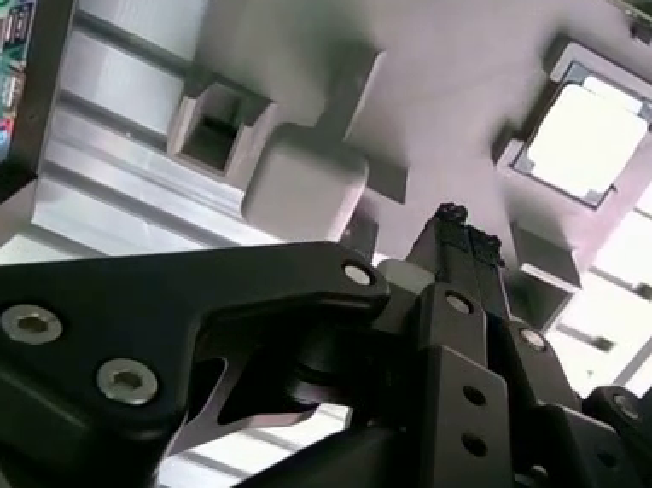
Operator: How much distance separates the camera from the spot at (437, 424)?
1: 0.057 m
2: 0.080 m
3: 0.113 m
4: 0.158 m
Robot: 2
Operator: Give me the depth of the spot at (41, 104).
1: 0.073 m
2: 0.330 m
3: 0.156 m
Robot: 2
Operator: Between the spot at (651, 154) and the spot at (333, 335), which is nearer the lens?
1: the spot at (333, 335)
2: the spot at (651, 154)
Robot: 1
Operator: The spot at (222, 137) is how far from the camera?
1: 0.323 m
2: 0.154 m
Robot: 1
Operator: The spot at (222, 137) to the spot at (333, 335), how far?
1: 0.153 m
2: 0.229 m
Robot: 2
